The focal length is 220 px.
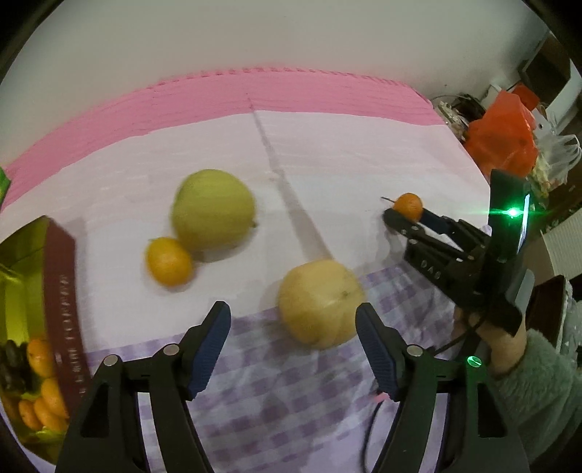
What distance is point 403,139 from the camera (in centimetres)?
31.6

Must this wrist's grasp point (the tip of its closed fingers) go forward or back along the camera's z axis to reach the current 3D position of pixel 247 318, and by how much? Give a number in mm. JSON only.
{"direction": "forward", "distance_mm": 38}

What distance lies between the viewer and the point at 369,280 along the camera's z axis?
201mm

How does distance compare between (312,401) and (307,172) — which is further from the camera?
(307,172)

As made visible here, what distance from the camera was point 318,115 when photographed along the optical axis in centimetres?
28.6

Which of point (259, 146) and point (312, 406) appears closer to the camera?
point (312, 406)

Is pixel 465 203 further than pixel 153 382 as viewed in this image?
Yes

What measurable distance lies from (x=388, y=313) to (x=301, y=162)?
0.184 m

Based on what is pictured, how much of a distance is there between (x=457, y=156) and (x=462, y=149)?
0.164 ft

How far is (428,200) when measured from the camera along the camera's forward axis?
0.266 metres

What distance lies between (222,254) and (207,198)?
6.0cm

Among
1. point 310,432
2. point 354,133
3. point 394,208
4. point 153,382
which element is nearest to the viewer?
point 153,382

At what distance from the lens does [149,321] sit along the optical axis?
14.8 cm

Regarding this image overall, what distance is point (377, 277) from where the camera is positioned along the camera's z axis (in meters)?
0.204

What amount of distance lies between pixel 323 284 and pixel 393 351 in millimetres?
76

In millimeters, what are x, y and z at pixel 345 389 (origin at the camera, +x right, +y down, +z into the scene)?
(45, 121, 159)

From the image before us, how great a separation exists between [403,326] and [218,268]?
0.594ft

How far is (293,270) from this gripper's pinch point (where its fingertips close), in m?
0.037

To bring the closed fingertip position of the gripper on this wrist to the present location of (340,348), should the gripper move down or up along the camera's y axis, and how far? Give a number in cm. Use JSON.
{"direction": "down", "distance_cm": 5.1}

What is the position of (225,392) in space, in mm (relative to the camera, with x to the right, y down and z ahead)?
(-52, 112, 141)

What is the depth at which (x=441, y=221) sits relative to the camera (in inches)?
7.95

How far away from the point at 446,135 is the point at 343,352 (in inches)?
19.17

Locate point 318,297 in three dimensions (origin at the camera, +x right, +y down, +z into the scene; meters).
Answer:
(0.016, 0.033, 0.141)

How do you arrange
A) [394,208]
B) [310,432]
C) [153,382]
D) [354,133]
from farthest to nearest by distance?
1. [354,133]
2. [394,208]
3. [310,432]
4. [153,382]

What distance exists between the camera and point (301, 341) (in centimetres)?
14.9

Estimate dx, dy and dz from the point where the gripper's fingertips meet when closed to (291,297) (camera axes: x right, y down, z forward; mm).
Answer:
(0, 0, 21)

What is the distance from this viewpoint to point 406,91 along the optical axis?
38.9 centimetres
